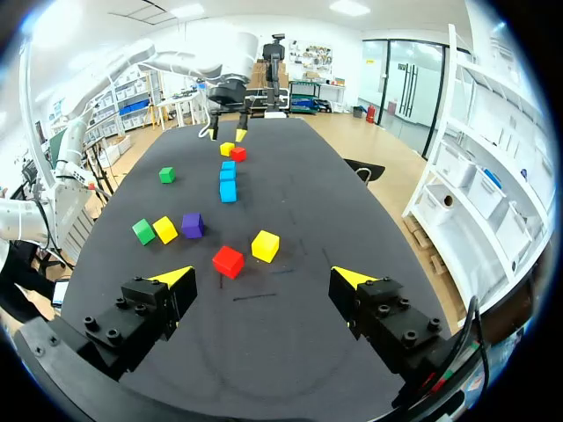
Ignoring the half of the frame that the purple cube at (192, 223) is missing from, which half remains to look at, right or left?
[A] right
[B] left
[B]
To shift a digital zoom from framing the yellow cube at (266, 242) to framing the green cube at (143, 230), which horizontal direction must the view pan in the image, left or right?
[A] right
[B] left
[B]
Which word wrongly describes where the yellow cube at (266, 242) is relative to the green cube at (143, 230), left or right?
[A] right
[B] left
[B]
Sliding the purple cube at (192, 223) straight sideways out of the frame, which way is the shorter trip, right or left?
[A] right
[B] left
[B]
